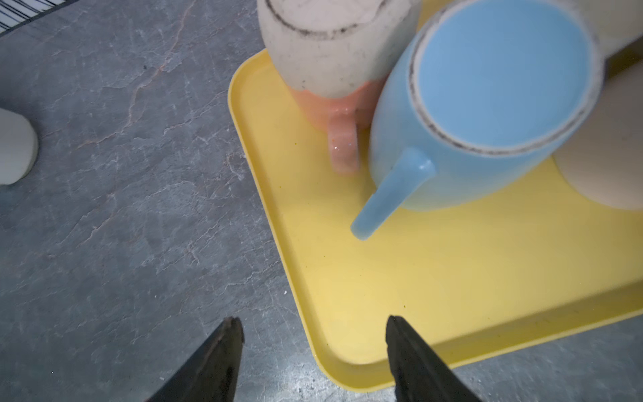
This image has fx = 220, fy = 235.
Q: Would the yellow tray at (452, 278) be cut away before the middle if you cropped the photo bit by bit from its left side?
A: no
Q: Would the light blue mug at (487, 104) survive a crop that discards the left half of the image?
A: yes
